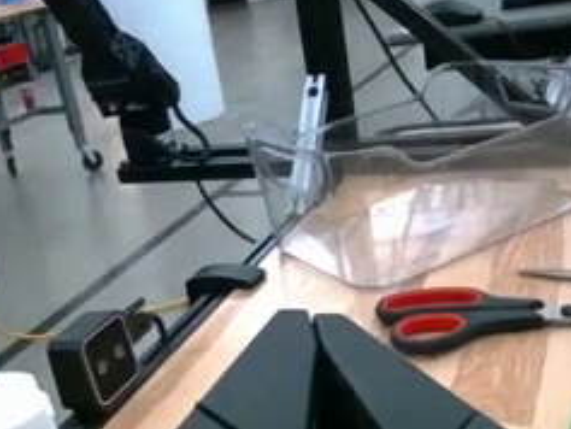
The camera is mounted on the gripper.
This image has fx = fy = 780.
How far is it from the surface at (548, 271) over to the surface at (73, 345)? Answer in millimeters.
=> 325 millimeters
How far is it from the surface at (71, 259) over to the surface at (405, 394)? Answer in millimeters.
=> 2776 millimeters
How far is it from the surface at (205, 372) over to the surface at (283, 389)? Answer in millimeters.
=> 431 millimeters
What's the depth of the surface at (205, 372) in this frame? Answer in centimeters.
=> 49.9 centimeters
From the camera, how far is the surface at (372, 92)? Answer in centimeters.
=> 82.3 centimeters
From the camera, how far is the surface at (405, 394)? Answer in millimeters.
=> 78 millimeters
